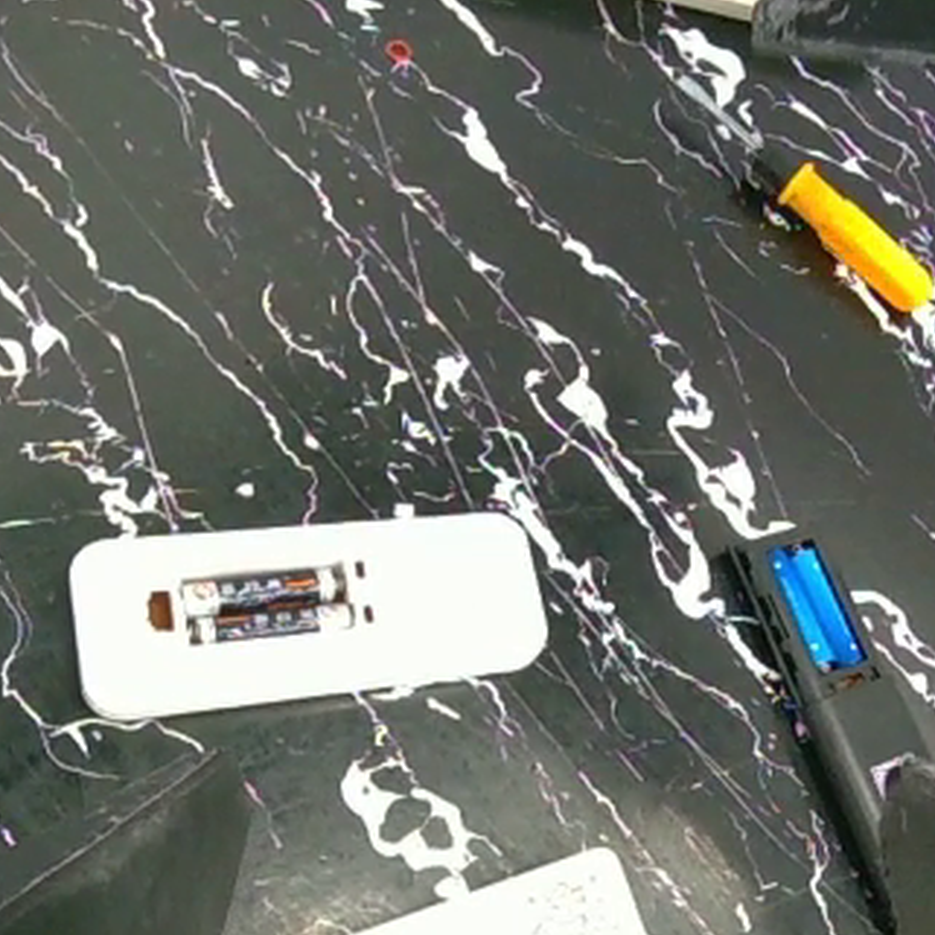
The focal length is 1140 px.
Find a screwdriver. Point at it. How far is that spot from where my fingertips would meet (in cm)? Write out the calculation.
Where the fingertips would meet: at (554, 784), depth ≈ 14.9 cm
Screwdriver: at (782, 173), depth ≈ 46.4 cm
Forward = object depth − fingertip depth = 46.4 − 14.9 = 31.5 cm
Right of the fingertips ≈ 8.9 cm
Down from the fingertips ≈ -20.9 cm
Distance = √(forward² + right² + down²) = √(31.5² + 8.9² + (-20.9)²) = 38.8 cm
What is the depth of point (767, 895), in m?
0.361
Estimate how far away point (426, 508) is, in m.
0.362
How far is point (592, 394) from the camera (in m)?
0.399
